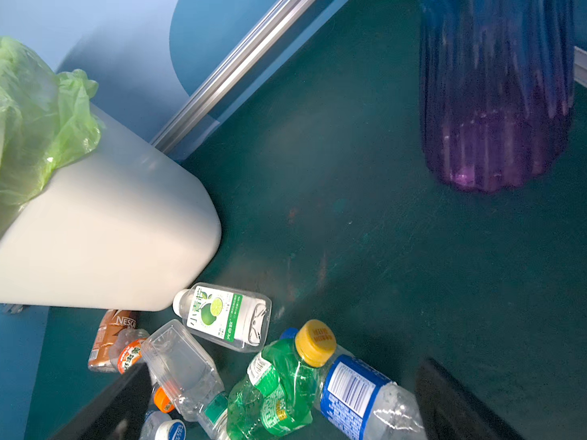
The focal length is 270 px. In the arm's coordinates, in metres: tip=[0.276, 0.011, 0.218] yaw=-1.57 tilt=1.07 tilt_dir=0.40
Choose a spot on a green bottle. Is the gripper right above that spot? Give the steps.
Green bottle: pixel (275, 400)
Spot straight below the gripper: (406, 371)
Error right in the image ≈ -0.099 m
Error up in the image ≈ -0.020 m
Image right, in the arm's axes = (cos(yaw), sin(yaw)) = (cos(-1.57), sin(-1.57)) = (0.001, -1.000)
Image up, in the arm's axes = (-sin(yaw), cos(yaw)) = (1.000, 0.001)
Move = error right · image right + error up · image up = -0.099 · (0.001, -1.000) + (-0.020) · (1.000, 0.001) = (-0.020, 0.099) m
Goal = tip + move = (0.276, 0.011) + (-0.020, 0.099) = (0.256, 0.110) m
Distance to move = √((-0.020)² + 0.099²) = 0.101 m
Lined up (within 0.02 m)? 0.101 ≥ 0.02, so no
